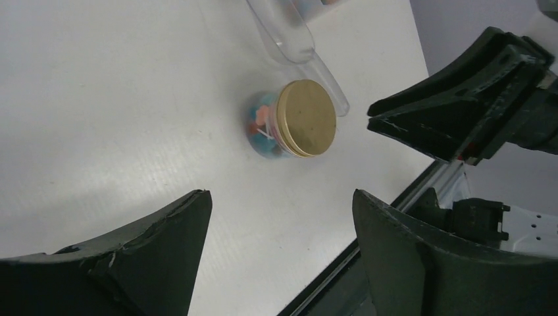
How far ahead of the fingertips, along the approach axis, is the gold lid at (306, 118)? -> About 15.2 centimeters.
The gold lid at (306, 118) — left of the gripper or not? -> No.
